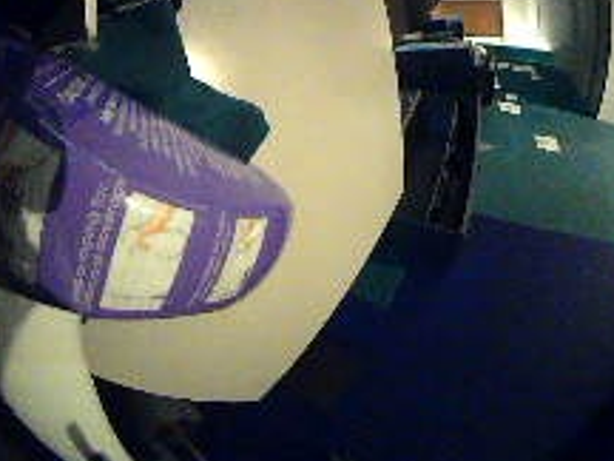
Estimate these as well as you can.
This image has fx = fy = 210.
Q: Of the surface at (490, 135) and the cream table seen at (302, 83), which has the smaller depth?
A: cream table seen at (302, 83)
Q: State how much farther from the camera the surface at (410, 129) is than the surface at (288, 55). Report lengths in m. Just the number.
A: 1.53
Q: Is the surface at (447, 4) less than 1.3 metres out from the lens? Write 1 for yes and 0 for no.
A: 0
